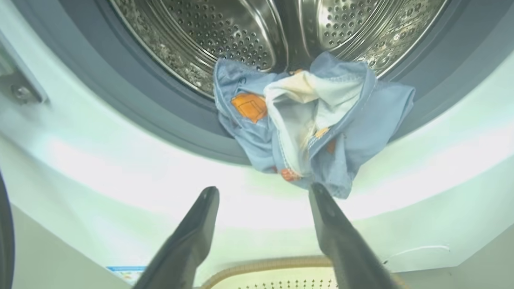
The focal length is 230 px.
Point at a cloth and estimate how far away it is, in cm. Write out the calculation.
Location: (313, 120)
Edge pixels: (214, 78), (385, 145)
Size in pixels = sqrt((385 - 214)**2 + (145 - 78)**2) = 184 px
Physical size ~ 15.6 cm
Distance from the camera = focal length * physical size / size in pixels = 230 * 15.6 / 184 = 19.5 cm
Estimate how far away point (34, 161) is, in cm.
17.7
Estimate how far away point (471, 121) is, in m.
0.189
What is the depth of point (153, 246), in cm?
28.3
